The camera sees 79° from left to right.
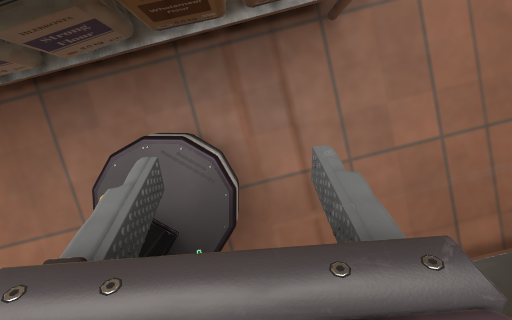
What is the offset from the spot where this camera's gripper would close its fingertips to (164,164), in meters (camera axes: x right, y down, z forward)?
(-0.307, 0.011, 0.921)

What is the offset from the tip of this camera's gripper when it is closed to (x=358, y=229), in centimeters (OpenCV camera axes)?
(4.3, 1.8, -6.3)

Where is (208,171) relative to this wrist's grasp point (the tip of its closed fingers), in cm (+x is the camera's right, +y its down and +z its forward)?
(-15.6, 3.6, 92.7)

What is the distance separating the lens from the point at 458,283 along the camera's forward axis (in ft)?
0.211

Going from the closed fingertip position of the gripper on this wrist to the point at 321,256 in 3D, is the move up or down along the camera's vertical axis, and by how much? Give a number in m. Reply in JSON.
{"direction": "down", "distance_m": 0.018}

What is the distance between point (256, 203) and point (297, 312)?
1.326 metres

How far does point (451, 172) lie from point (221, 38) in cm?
114.1

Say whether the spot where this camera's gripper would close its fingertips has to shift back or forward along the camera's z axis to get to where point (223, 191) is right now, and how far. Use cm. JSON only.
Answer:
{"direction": "forward", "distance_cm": 93.7}

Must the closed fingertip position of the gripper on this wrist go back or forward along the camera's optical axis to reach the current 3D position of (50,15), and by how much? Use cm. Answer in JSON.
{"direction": "forward", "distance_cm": 55.3}

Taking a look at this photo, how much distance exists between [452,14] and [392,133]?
0.529 metres

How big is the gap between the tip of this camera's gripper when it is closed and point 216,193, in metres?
0.954

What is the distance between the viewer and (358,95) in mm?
1314

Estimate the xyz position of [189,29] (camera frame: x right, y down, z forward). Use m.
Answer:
(-0.220, -0.432, 1.036)

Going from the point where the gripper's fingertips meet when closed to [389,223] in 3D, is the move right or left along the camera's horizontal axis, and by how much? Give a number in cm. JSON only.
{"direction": "right", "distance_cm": 5.3}

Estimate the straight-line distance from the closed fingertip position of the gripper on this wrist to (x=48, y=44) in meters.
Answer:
0.955

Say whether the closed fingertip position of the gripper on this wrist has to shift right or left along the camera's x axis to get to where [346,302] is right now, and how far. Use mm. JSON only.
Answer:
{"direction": "right", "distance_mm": 28}

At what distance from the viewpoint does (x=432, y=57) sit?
1295mm

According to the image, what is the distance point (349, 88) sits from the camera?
130.9cm

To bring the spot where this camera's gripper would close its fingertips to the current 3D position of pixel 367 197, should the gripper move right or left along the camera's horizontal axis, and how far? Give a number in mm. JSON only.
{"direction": "right", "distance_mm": 51}

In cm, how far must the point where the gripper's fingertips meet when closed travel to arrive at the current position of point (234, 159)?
118.6
